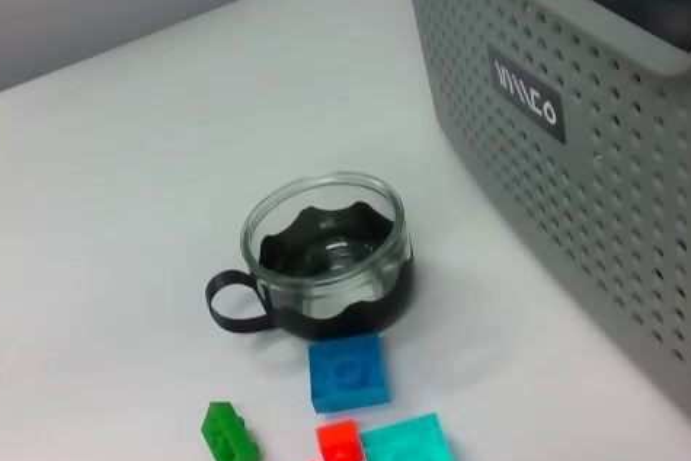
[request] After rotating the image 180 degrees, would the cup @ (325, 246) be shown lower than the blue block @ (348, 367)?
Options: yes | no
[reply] yes
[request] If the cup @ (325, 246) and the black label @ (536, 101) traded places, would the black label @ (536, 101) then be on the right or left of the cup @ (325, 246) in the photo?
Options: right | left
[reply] left
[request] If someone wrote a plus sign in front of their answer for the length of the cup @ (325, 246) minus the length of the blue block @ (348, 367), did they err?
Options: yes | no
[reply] no
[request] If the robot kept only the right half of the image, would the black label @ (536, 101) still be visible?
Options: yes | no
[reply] yes
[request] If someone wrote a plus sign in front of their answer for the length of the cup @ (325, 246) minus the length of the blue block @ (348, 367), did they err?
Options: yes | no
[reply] no
